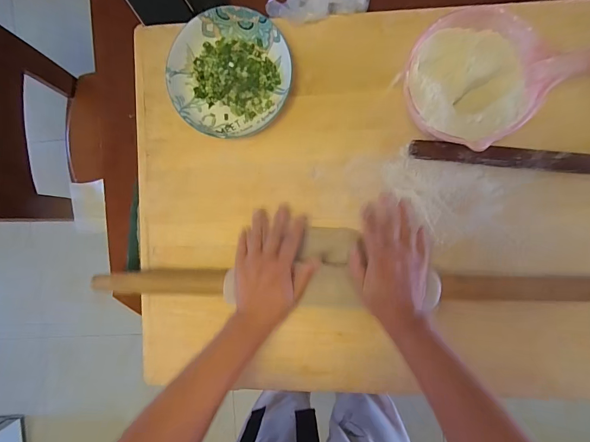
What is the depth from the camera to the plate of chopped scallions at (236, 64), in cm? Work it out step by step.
Edges: (229, 6), (229, 138)
Actual size parallel to the image plane ~ 19.1 cm
Apparent size = 138 - 6 = 132 px
Focal length ~ 340 px
Distance = focal length * actual size / apparent size = 340 * 19.1 / 132 = 49.2 cm
